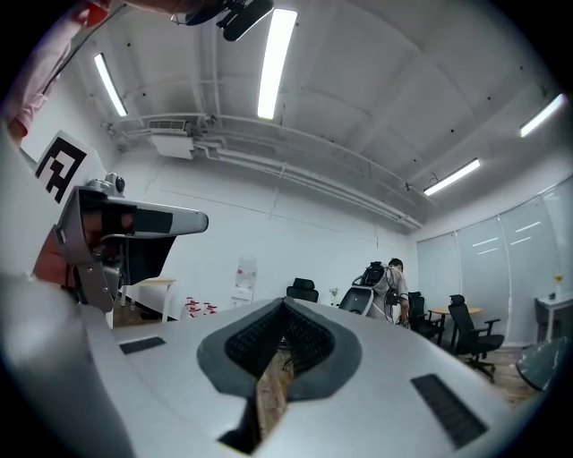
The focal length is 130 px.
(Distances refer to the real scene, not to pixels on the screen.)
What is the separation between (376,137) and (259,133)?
2.220 metres

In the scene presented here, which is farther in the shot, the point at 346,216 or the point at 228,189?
the point at 346,216

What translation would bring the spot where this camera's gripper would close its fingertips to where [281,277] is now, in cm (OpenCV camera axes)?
(-8.0, 66.0, 195.5)

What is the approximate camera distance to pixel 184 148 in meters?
1.817

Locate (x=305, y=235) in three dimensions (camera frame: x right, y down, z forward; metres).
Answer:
(0.331, 0.059, 2.383)

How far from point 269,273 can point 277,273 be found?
127 millimetres

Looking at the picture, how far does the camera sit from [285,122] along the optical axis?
2.140 metres

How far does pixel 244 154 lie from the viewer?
1.868 metres

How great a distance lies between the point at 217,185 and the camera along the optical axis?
224.0 cm

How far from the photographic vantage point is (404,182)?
1934mm

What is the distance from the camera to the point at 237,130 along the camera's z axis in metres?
1.979

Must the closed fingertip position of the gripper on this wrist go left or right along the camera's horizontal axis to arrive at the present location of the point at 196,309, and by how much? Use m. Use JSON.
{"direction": "left", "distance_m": 1.078}

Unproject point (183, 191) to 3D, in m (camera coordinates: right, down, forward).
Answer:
(-1.866, -0.736, 2.049)

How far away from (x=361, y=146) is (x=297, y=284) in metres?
2.680

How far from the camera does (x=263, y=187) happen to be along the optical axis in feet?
8.093

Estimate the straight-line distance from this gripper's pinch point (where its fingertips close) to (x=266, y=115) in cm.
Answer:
186.0

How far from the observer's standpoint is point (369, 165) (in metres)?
2.540

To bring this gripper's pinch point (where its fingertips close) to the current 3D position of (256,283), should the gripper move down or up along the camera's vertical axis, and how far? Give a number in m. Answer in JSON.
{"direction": "down", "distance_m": 0.713}

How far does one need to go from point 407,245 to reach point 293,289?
344.8 cm

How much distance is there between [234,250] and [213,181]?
1.371 meters

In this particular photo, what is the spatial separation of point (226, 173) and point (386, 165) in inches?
137.63

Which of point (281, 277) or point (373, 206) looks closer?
point (281, 277)

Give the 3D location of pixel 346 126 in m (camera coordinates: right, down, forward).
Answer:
(1.102, -1.955, 1.999)

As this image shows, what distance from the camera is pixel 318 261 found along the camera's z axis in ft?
7.527

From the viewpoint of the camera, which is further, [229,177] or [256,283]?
[229,177]
